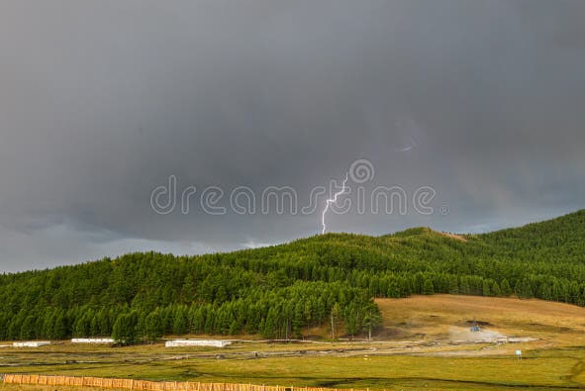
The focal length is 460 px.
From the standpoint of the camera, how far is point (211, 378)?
68918 mm

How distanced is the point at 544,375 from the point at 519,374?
11.4 ft

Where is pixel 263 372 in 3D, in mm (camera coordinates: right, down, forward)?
(-4606, 28800, 75202)

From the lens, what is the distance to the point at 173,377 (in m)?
69.9

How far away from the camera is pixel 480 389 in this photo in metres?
56.7

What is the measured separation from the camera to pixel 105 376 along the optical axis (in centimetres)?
7203

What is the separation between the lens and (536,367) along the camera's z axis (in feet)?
243

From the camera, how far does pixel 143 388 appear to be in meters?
60.2

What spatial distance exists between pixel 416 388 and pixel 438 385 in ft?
14.5

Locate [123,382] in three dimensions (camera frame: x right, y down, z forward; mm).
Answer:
(-22197, 24666, 61350)

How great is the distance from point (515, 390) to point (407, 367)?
22.2 m

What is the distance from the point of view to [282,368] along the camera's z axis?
78.6 metres

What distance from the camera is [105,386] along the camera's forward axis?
201ft

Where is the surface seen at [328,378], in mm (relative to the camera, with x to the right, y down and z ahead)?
(5194, 26620, 67121)

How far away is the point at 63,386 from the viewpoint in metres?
62.4

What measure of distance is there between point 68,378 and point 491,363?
220 ft
